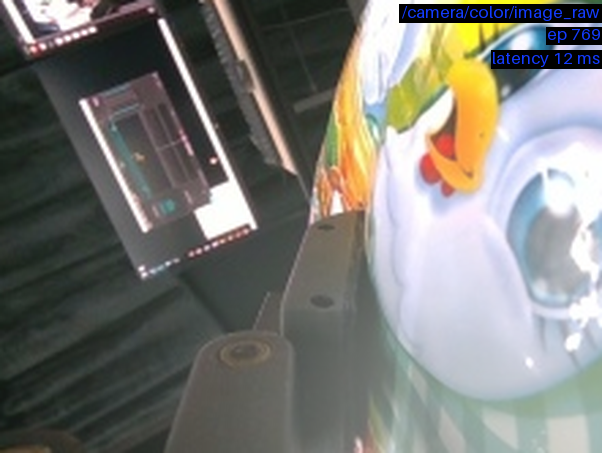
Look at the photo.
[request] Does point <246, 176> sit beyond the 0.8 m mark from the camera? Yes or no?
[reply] yes
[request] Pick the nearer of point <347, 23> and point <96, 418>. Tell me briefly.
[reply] Point <347, 23>, I think.
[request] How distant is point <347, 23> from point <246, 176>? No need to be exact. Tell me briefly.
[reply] approx 0.6 m
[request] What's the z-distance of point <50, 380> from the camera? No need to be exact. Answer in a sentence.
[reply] The depth is 2.3 m.
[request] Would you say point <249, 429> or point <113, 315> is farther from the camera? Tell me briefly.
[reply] Looks like point <113, 315>.
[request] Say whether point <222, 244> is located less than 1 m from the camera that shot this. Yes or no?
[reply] no
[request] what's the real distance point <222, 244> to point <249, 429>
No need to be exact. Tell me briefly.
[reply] Looks like 1.7 m.
